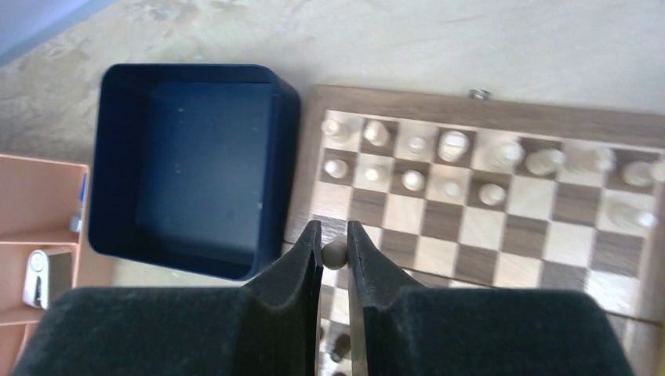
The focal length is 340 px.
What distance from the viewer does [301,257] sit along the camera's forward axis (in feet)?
0.325

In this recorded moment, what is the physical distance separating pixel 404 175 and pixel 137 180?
285mm

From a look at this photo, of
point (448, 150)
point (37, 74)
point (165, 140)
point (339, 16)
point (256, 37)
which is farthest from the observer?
point (37, 74)

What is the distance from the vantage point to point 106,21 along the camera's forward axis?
39.5cm

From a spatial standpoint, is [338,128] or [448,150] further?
[338,128]

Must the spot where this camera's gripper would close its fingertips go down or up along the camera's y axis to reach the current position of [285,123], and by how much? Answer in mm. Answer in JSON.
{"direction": "up", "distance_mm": 75}

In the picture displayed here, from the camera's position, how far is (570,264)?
24.9 centimetres

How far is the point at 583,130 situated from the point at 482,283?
0.136 metres

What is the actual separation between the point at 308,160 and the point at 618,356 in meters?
0.280

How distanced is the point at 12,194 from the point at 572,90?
522 mm

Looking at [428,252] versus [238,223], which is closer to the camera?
[428,252]

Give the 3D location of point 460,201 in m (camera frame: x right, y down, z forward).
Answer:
(0.096, 0.006, 0.269)

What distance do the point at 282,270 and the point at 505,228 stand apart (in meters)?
0.223

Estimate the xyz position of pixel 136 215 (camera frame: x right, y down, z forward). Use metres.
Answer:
(-0.220, 0.023, 0.368)

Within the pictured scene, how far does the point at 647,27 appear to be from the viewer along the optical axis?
0.851 ft

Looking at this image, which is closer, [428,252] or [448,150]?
[448,150]

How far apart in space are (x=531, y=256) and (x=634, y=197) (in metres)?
0.080

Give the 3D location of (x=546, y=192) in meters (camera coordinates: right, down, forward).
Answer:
(0.156, -0.001, 0.254)

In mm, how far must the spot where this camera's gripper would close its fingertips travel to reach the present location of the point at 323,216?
149

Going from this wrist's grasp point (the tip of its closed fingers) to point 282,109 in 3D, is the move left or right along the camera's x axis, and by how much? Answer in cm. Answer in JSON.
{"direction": "left", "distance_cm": 4.5}

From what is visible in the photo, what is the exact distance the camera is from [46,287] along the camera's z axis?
13.48 inches

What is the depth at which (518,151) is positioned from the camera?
215 millimetres

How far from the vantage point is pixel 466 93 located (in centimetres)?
29.3

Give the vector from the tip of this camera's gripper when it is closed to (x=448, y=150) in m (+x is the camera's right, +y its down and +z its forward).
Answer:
(0.075, -0.044, 0.078)

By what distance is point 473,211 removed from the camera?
26.7 cm

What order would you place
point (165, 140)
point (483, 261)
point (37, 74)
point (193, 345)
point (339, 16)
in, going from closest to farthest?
point (193, 345) < point (483, 261) < point (339, 16) < point (165, 140) < point (37, 74)

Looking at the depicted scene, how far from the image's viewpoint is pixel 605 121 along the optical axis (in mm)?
245
